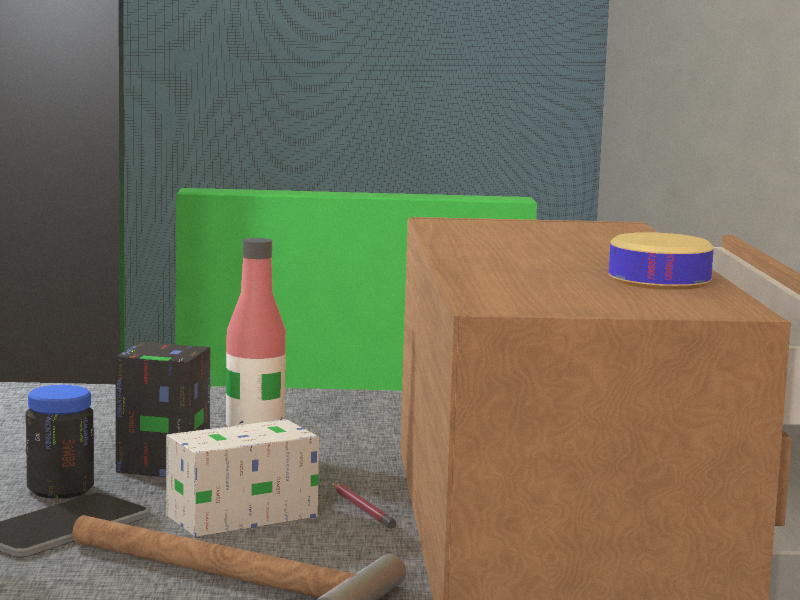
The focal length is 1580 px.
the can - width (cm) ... 8
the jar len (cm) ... 11
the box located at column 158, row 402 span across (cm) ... 10
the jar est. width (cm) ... 6
